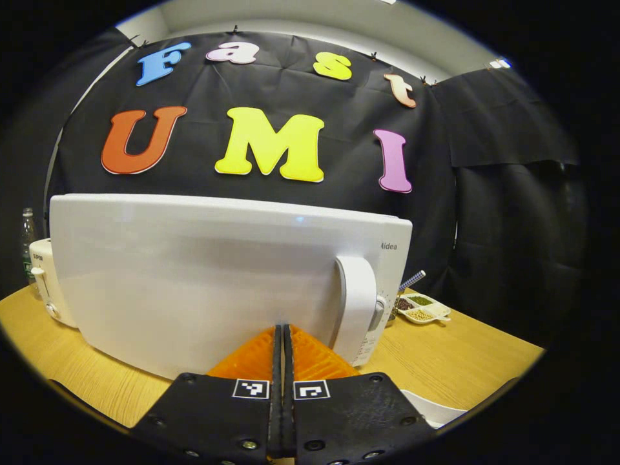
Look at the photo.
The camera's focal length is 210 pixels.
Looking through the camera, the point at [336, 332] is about 13.6 cm away.
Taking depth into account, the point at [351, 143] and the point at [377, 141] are 11.0 cm apart.
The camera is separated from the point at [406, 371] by 21.2 cm.
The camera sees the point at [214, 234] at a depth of 12.5 cm.
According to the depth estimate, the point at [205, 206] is 12.1 cm from the camera.
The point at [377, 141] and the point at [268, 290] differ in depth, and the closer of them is the point at [268, 290].
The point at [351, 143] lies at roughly 66.2 cm from the camera.
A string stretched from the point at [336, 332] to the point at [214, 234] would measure 11.8 cm.
